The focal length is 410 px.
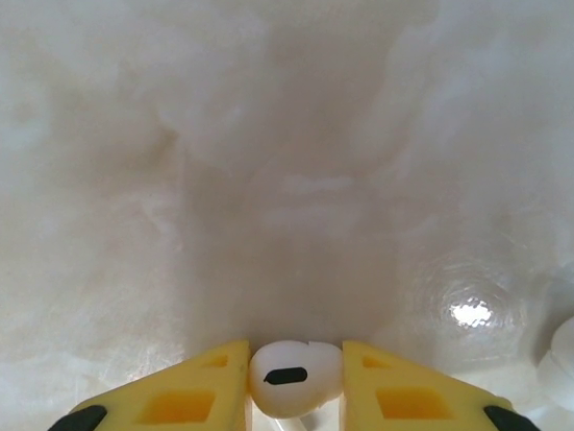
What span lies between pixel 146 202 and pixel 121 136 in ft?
0.05

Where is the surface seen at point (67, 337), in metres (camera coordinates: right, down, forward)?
(-0.051, 0.028, 0.096)

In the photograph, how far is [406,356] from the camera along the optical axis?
94 millimetres

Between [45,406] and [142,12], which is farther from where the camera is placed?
[45,406]

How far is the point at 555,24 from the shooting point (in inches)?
2.84

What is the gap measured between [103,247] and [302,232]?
43 mm

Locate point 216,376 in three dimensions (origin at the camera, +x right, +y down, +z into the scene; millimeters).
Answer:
(-13, 29, 74)

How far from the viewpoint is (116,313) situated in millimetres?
93

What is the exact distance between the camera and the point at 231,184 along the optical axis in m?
0.08

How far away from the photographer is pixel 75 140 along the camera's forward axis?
0.270 ft

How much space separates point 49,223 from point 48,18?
41mm

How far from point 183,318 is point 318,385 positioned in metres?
0.03

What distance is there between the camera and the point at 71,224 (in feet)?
0.29

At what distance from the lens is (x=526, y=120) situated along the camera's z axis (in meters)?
0.08

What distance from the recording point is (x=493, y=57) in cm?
7.4

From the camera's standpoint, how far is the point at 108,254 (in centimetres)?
8.9

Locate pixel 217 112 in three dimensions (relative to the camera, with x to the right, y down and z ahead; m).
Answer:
(-0.014, -0.020, 0.079)

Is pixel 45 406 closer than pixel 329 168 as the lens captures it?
No

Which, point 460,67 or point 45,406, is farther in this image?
point 45,406

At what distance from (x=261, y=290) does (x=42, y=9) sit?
69 millimetres

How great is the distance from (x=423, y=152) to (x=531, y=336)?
50 millimetres
